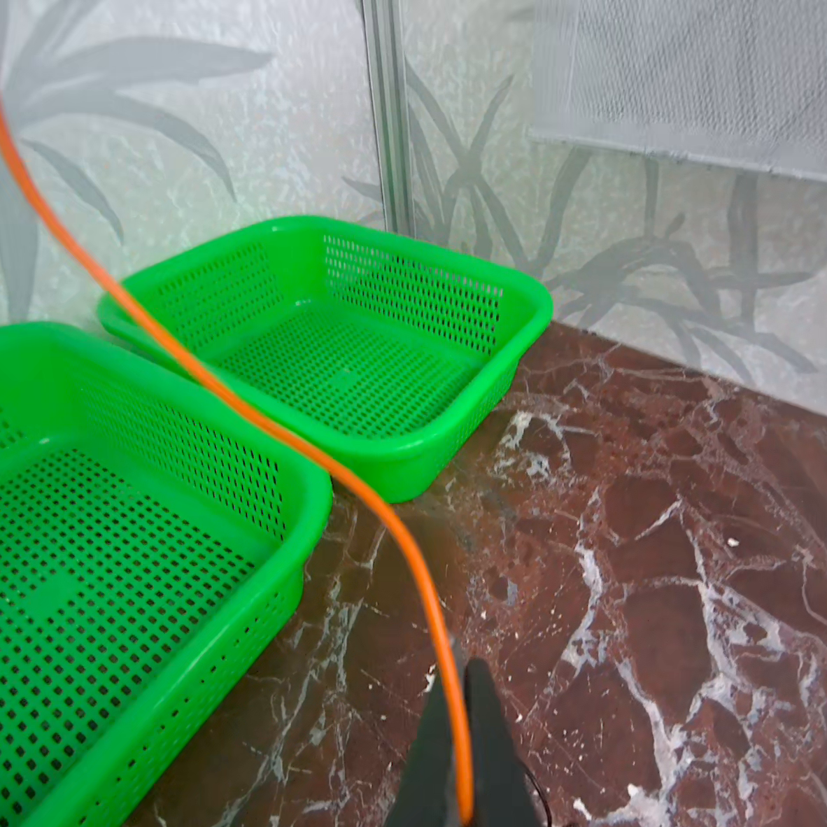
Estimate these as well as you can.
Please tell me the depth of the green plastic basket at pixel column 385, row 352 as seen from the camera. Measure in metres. 0.527 m
